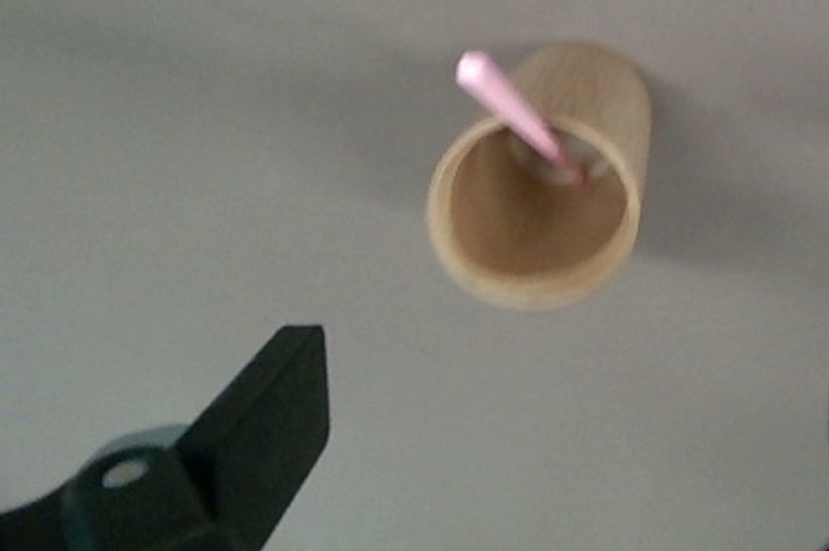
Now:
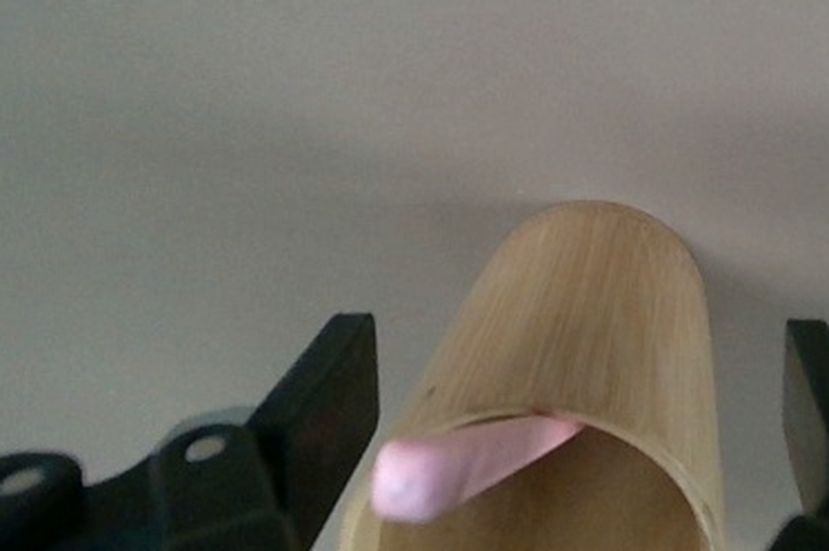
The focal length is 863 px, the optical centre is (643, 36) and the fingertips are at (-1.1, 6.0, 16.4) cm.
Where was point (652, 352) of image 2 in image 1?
[600, 102]
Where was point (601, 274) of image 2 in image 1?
[573, 69]
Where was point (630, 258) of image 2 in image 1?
[592, 65]
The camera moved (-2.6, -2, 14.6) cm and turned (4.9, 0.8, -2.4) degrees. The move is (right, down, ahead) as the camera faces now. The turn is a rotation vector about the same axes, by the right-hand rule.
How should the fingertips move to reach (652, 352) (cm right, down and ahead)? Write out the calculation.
In image 1: (600, 102)
Lens distortion: small
With the camera's turn undone = (600, 102) rotated by (-4.9, -0.8, 2.4) degrees = (583, 175)
Disparity in y = 175 − 352 = -177 px
Pixels from centre = 175 − 36 = 139 px
Depth = (focal length × move down − pixels from centre × move ahead) / disparity = (863 × (-2) − 139 × 14.6) / (-177) = (-1726 − 2029.4) / (-177) = -3755.4 / (-177) = 21.2 cm
Right of the camera = (x − centre x) × depth / focal length = (652 − 643) × 21.2 / 863 = 0.2 cm
Down from the camera = (y − centre y) × depth / focal length = (352 − 36) × 21.2 / 863 = 7.8 cm
Offset = (right, down, depth) − fingertips = (0.2, 7.8, 21.2) − (-1.1, 6.0, 16.4) = (1.3, 1.8, 4.8) cm
Is that point where the fingertips would close? no
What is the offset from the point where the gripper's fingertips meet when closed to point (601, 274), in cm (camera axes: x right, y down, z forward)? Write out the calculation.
In image 1: (573, 69)
Lens distortion: small
With the camera's turn undone = (573, 69) rotated by (-4.9, -0.8, 2.4) degrees = (557, 140)
Disparity in y = 140 − 274 = -134 px
Pixels from centre = 140 − 36 = 104 px
Depth = (focal length × move down − pixels from centre × move ahead) / disparity = (863 × (-2) − 104 × 14.6) / (-134) = (-1726 − 1518.4) / (-134) = -3244.4 / (-134) = 24.2 cm
Right of the camera = (x − centre x) × depth / focal length = (601 − 643) × 24.2 / 863 = -1.2 cm
Down from the camera = (y − centre y) × depth / focal length = (274 − 36) × 24.2 / 863 = 6.7 cm
Offset = (right, down, depth) − fingertips = (-1.2, 6.7, 24.2) − (-1.1, 6.0, 16.4) = (-0.1, 0.7, 7.8) cm
Is that point where the fingertips would close? no
